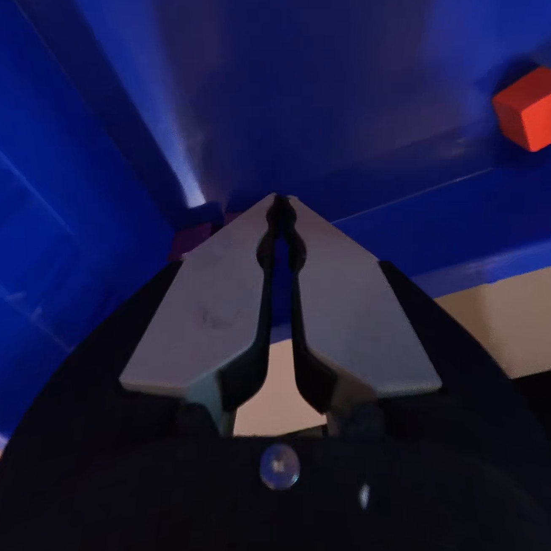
The z-distance from the camera to the blue cube located at (203,213) is 0.163m.
The camera sees the red cube located at (540,109) at a depth of 0.115m.
Given the surface at (483,360) and the surface at (100,70), the farther one from the lens is the surface at (100,70).
From the red cube located at (540,109) to the blue box located at (272,0) it is 0.105m.
